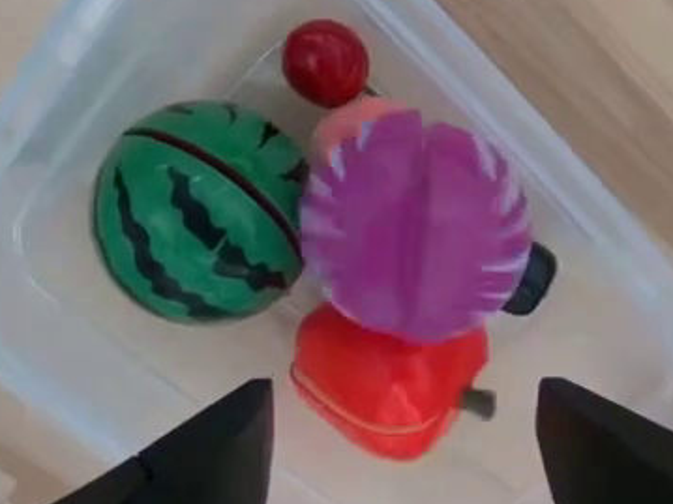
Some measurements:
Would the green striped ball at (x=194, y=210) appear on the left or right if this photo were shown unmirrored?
left

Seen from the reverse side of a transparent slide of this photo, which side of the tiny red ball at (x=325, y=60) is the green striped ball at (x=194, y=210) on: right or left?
right

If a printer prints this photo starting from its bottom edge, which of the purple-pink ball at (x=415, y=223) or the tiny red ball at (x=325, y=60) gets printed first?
the purple-pink ball

